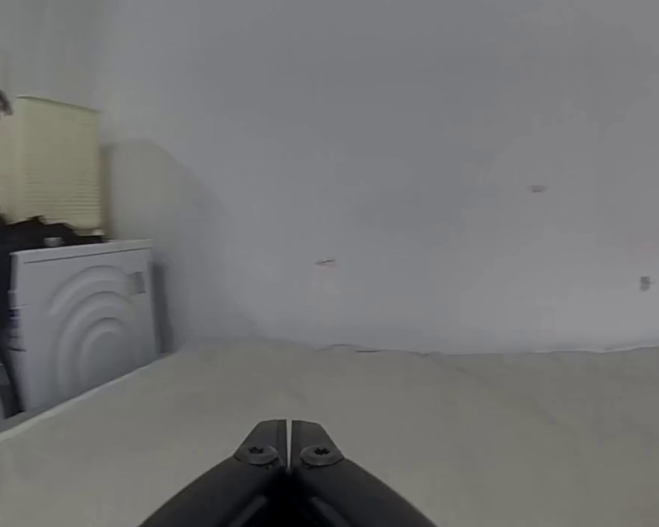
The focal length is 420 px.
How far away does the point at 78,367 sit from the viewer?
1.025m

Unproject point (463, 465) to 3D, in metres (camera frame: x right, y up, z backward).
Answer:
(0.207, -0.308, -0.588)

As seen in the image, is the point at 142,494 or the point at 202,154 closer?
the point at 142,494

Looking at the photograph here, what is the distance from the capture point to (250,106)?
134.9 centimetres

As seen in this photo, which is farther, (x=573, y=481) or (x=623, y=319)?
(x=623, y=319)

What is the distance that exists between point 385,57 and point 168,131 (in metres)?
0.827

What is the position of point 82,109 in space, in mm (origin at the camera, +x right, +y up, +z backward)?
(-886, 551, -1291)

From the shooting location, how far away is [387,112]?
4.026 feet

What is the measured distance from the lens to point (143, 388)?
0.890 m

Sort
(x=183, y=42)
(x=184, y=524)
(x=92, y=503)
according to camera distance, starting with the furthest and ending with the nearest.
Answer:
(x=183, y=42) → (x=92, y=503) → (x=184, y=524)

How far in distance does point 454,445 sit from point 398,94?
38.72 inches

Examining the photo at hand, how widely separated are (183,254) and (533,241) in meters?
1.168

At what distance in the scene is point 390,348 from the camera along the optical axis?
1.288 metres

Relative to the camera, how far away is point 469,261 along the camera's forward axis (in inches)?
47.29

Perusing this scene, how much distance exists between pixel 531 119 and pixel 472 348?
2.275ft

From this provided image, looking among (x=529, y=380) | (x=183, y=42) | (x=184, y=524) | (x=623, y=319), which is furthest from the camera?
(x=183, y=42)

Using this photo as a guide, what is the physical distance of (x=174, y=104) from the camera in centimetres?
143.4

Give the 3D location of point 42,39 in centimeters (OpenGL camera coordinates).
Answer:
(-144.1, 112.9, -162.0)

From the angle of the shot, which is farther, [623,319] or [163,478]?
[623,319]

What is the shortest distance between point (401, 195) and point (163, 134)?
0.908 m

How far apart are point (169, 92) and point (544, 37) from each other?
1317 mm

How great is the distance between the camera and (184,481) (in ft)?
1.803

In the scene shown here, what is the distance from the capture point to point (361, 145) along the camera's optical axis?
1259mm
